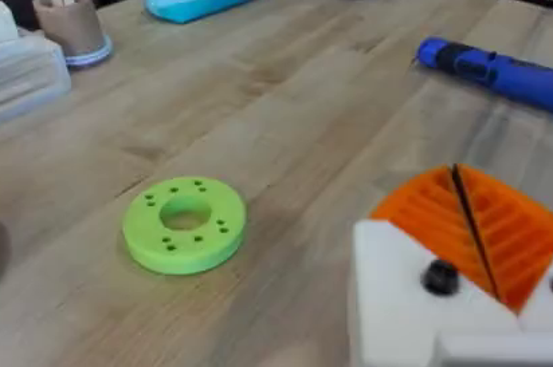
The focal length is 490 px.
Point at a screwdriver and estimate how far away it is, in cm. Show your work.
Location: (504, 72)
Endpoints: (498, 94), (509, 57)
Apparent span = sqrt((509 - 498)**2 + (94 - 57)**2) = 39 px
Physical span ~ 4.4 cm
Depth = focal length * physical span / apparent span = 490 * 4.4 / 39 = 55.3 cm
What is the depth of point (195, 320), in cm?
31.5
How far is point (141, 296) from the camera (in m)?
0.33
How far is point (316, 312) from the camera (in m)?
0.33
